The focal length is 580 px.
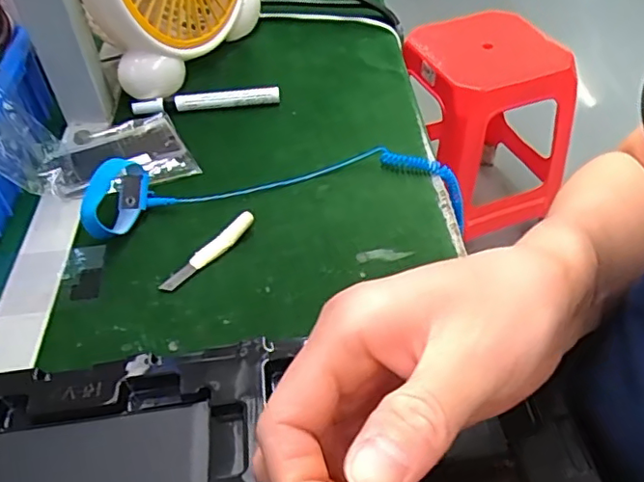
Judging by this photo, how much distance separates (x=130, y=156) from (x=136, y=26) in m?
0.120

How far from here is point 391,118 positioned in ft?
1.798

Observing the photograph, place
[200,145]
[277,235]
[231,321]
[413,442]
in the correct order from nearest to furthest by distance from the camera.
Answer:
[413,442] → [231,321] → [277,235] → [200,145]

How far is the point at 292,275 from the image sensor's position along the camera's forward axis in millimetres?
421

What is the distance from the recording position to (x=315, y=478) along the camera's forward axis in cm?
16.2

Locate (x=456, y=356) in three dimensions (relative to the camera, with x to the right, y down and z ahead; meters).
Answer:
(0.040, 0.034, 0.171)

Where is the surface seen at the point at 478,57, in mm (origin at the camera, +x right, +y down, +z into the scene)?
(324, -380, 1196)

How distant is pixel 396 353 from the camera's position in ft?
0.594

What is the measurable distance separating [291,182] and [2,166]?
0.220m

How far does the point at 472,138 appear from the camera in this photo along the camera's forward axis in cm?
114.5

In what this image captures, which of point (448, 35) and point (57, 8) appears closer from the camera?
point (57, 8)

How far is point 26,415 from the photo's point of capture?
272mm

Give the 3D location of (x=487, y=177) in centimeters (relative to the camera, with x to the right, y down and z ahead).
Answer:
(45.8, -17.6, 160.6)

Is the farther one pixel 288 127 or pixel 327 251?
pixel 288 127

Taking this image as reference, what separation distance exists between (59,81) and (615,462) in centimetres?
51.9

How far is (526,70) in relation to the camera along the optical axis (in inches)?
46.18

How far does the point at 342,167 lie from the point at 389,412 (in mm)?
352

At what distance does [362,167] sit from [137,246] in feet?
0.645

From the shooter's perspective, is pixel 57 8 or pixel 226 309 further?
pixel 57 8

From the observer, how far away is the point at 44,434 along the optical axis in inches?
10.62

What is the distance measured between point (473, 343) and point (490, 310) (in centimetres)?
1.4

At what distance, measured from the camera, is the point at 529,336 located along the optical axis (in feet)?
0.588

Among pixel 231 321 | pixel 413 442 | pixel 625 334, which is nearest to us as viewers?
pixel 413 442
